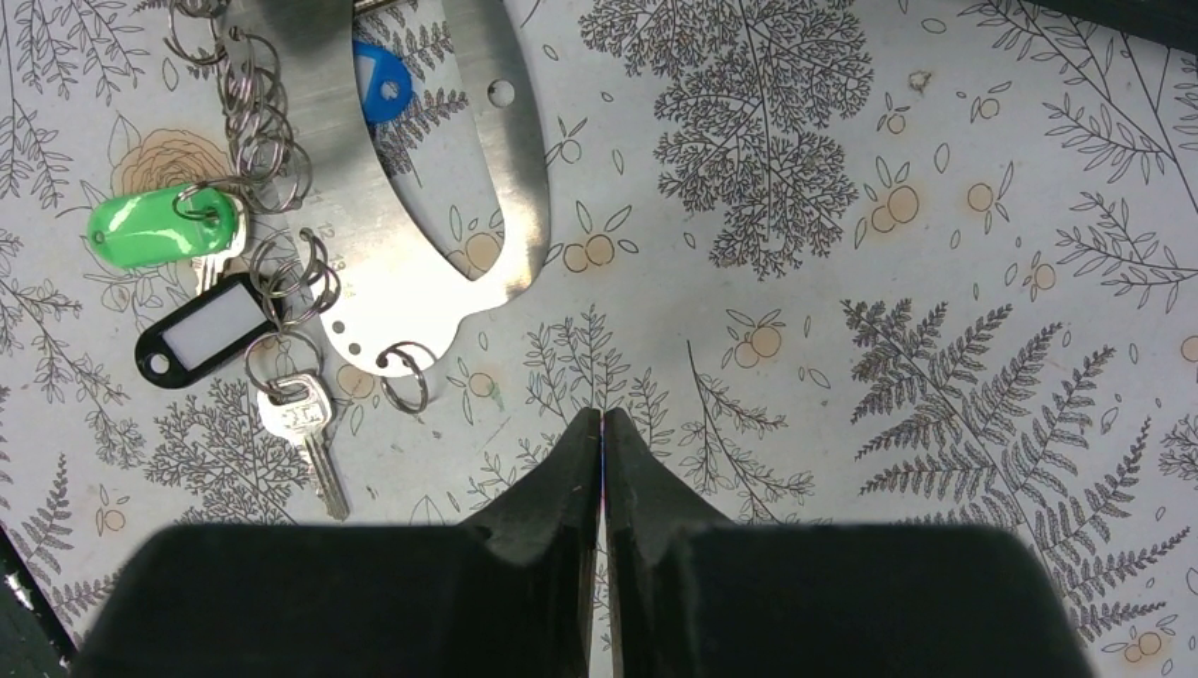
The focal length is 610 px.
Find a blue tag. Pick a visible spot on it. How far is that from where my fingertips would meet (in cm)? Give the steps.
Where the fingertips would meet: pixel (601, 421), depth ≈ 14.9 cm
Blue tag: pixel (384, 81), depth ≈ 18.6 cm
Forward = object depth - fingertip depth = 18.6 - 14.9 = 3.7 cm
Right of the fingertips ≈ -6.6 cm
Down from the fingertips ≈ -9.9 cm
Straight-line distance = sqrt(forward^2 + right^2 + down^2) = sqrt(3.7^2 + (-6.6)^2 + (-9.9)^2) = 12.5 cm
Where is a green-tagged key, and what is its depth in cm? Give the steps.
Position in the image: (139, 233)
Opposite edges: (89, 239), (237, 212)
Apparent size = sqrt((237 - 89)^2 + (239 - 212)^2) = 150 px
True size ≈ 4.8 cm
Distance = focal length * true size / apparent size = 610 * 4.8 / 150 = 19.5 cm
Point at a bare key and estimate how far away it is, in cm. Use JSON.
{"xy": [297, 417], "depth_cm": 20.4}
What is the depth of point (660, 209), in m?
0.192
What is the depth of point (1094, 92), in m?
0.184
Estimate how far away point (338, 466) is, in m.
0.207
